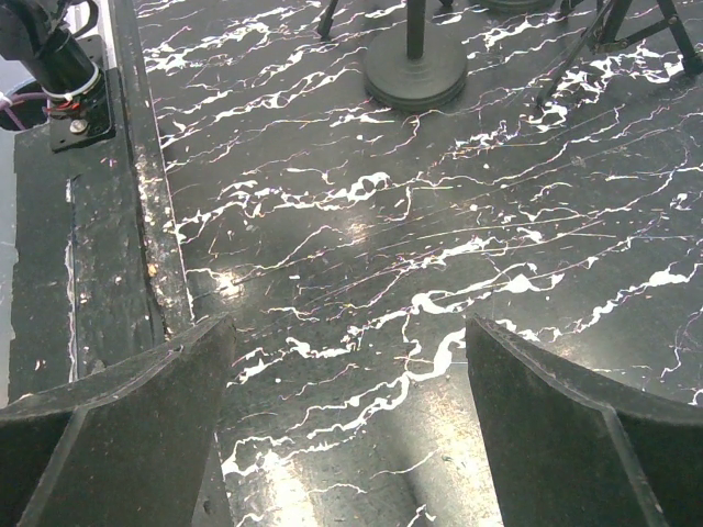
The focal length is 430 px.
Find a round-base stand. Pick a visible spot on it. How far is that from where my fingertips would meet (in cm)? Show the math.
Where the fingertips would meet: pixel (347, 325), depth ≈ 14.9 cm
Round-base stand: pixel (406, 85), depth ≈ 44.2 cm
Ahead = object depth - fingertip depth = 44.2 - 14.9 = 29.3 cm
Right of the fingertips ≈ 5.8 cm
Down from the fingertips ≈ -20.8 cm
Distance = √(ahead² + right² + down²) = √(29.3² + 5.8² + (-20.8)²) = 36.4 cm
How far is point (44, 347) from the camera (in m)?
0.355
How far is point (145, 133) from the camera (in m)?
0.474
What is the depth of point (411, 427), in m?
0.296
